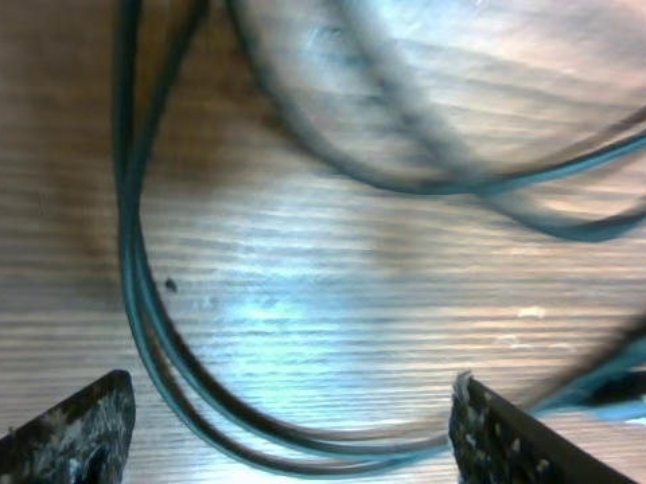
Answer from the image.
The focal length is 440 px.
Q1. What is the distance between the camera and the point at x=315, y=71?
1. 3.5 inches
2. 4.9 inches
A1. 1

Q2. For this image, determine the depth of the point at x=551, y=242.
1. 4.7 inches
2. 3.0 inches
A2. 1

Q3. I need to know which of the point at x=245, y=429 and the point at x=623, y=66 is farther from the camera.
1. the point at x=245, y=429
2. the point at x=623, y=66
A3. 1

Q4. I'd like to know the distance between the point at x=450, y=90 and the point at x=245, y=429.
1. 13.3 inches
2. 4.2 inches
3. 2.4 inches
4. 7.5 inches
A4. 2

Q5. what's the gap in depth from the point at x=450, y=90 to the point at x=479, y=252
A5. 0.8 inches.

Q6. Distance of the point at x=420, y=61 from camera < 1.9 inches?
1. Yes
2. No
A6. 2

Q7. Roughly how far is the point at x=479, y=252 from the point at x=623, y=66 in the actual scene?
1. 2.0 inches
2. 1.2 inches
A7. 1

Q8. Please give distance of the point at x=420, y=61 from the point at x=551, y=242.
1. 3.4 inches
2. 2.4 inches
A8. 2

